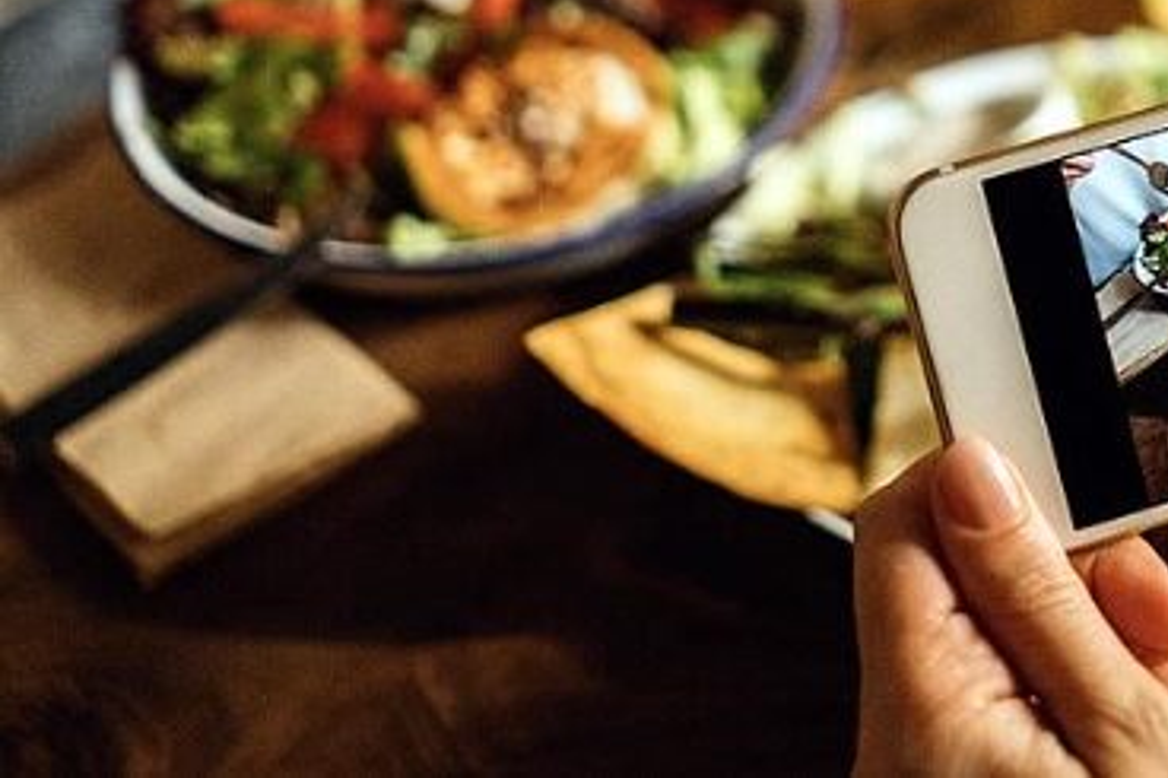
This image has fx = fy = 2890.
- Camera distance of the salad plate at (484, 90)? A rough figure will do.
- The camera is 98 cm from the salad plate at (484, 90).
